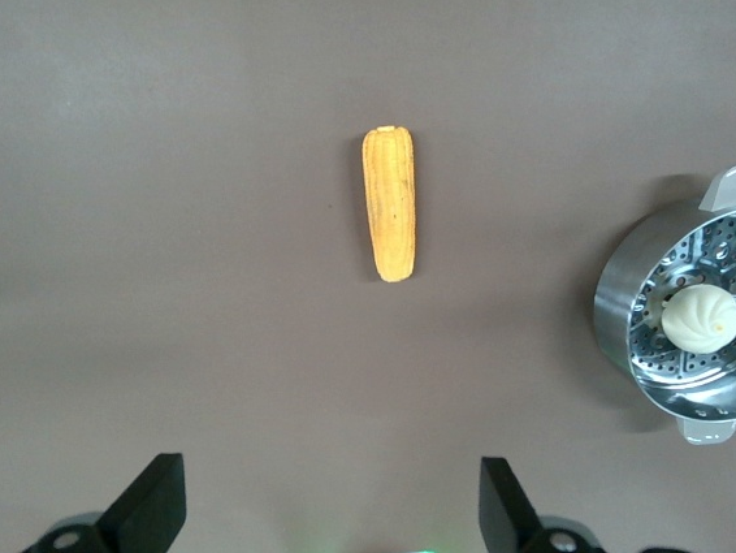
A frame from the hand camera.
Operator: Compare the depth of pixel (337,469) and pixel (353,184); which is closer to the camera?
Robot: pixel (353,184)
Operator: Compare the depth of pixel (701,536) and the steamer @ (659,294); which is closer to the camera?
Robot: steamer @ (659,294)
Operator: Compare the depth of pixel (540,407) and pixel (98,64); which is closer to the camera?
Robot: pixel (98,64)
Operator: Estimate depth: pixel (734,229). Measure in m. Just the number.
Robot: 0.545
